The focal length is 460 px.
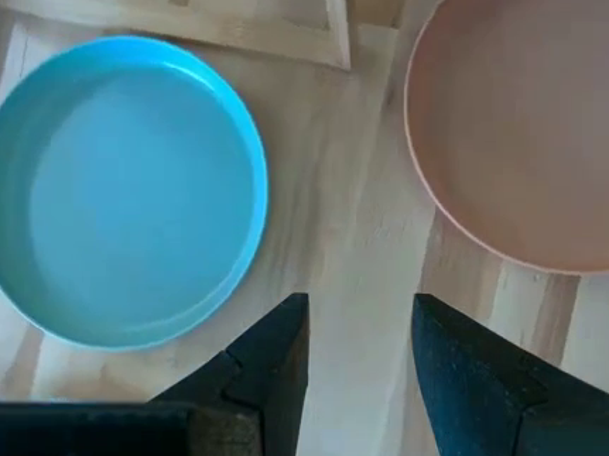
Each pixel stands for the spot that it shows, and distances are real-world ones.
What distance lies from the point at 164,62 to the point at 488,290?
240 millimetres

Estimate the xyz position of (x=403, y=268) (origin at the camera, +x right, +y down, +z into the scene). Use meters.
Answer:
(0.058, 0.024, 0.267)

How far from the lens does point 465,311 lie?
0.261 meters

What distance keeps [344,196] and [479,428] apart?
210mm

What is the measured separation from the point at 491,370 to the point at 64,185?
0.982 ft

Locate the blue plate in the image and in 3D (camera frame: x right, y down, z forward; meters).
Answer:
[117,209], at (-0.118, -0.011, 0.294)

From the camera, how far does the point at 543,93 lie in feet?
0.848

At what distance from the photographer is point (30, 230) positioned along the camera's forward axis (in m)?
0.301

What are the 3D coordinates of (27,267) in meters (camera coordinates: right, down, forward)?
(-0.176, 0.025, 0.297)

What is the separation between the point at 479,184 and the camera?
260 millimetres

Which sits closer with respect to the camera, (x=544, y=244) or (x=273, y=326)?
(x=273, y=326)

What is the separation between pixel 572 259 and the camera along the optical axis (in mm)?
243

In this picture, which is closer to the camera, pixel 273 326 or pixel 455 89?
pixel 273 326

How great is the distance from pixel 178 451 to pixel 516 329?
0.259 m

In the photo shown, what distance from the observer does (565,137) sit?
255 millimetres

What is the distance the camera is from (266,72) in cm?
28.6

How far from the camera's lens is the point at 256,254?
0.921 ft

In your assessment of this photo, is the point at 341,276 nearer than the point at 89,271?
Yes
